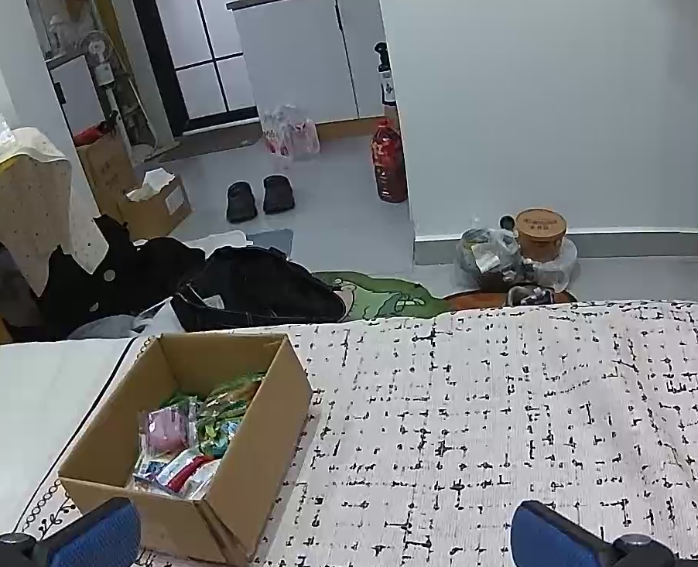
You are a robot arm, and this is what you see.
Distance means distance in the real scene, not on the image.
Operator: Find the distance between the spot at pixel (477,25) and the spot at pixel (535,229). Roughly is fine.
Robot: 0.5 metres.
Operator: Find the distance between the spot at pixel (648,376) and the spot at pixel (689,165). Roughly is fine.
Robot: 1.2 metres.
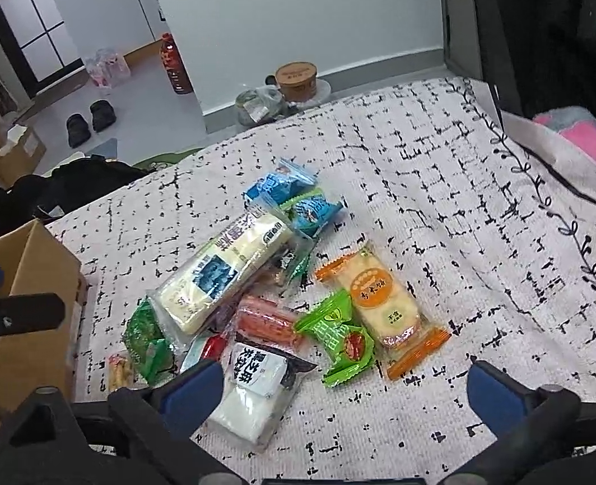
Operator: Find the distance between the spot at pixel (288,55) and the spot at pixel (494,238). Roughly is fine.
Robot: 1.2 metres.
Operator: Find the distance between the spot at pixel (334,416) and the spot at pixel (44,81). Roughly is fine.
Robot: 3.4 metres.
